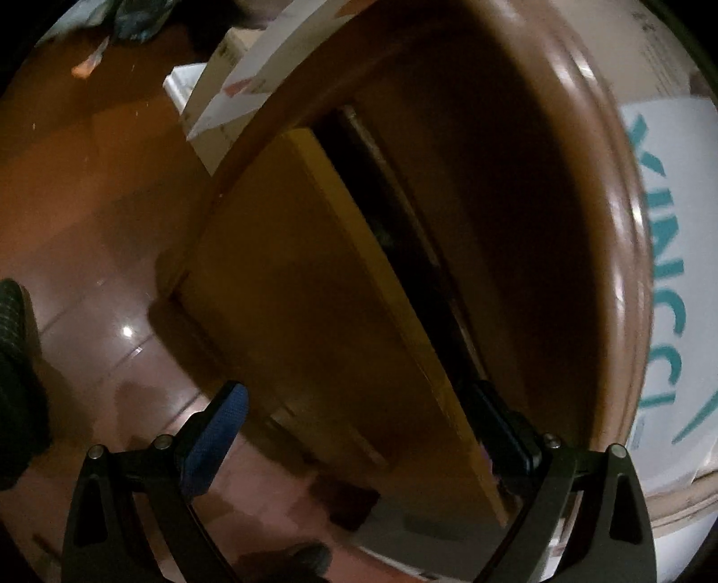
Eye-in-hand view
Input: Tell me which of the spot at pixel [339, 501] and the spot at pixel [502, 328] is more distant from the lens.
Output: the spot at pixel [339, 501]
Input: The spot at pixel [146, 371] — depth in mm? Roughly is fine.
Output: 304 millimeters
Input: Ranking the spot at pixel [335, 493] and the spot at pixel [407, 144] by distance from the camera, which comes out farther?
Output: the spot at pixel [335, 493]
